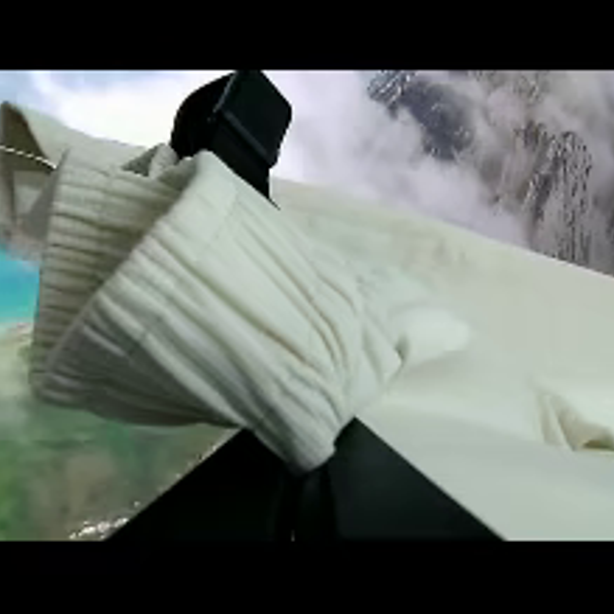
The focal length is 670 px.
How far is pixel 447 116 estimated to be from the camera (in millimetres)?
542

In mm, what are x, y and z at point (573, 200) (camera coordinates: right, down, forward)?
(229, -92, 588)

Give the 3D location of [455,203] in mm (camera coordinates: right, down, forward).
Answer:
(117, -82, 537)

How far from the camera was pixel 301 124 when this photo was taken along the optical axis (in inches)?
18.93

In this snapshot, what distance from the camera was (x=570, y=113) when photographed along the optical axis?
1.960ft

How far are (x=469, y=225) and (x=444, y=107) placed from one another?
9.6 cm

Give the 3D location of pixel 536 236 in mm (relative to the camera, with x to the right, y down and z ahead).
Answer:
(192, -59, 568)

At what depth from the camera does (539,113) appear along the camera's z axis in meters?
0.582

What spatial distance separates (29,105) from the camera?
1.321ft

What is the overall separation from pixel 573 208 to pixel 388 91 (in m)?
0.198

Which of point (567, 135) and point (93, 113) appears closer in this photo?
point (93, 113)

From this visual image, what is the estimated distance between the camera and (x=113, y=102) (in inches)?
16.80

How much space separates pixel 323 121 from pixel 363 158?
0.040 m

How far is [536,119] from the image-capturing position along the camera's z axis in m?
0.581

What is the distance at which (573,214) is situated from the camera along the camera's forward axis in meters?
0.587

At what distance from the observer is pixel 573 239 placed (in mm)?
585

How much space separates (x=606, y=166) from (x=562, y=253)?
0.319 ft

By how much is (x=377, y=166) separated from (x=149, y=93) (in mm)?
174
